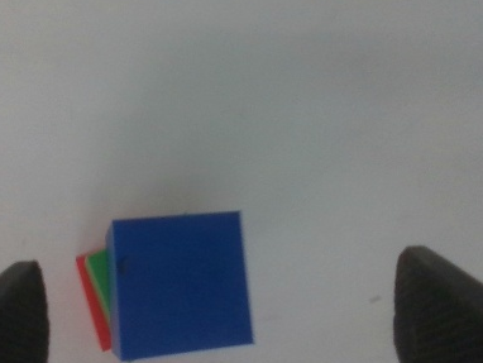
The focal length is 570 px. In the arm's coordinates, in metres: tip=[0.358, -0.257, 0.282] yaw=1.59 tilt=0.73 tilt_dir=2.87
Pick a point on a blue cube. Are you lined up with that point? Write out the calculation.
Blue cube: pixel (182, 283)
Where the gripper would land if it went straight down: (162, 313)
Offset right in the image ≈ 0.008 m
Offset up in the image ≈ 0.011 m
Image right, in the arm's axes = (cos(yaw), sin(yaw)) = (cos(1.59), sin(1.59)) = (-0.019, 1.000)
Image up, in the arm's axes = (-sin(yaw), cos(yaw)) = (-1.000, -0.019)
Move = offset right × image right + offset up × image up = 0.008 × (-0.019, 1.000) + 0.011 × (-1.000, -0.019) = (-0.011, 0.008) m
Goal = tip + move = (0.358, -0.257) + (-0.011, 0.008) = (0.347, -0.249) m
Distance to move = √((-0.011)² + 0.008²) = 0.014 m
Lined up (within 0.02 m)? 0.014 < 0.02, so yes
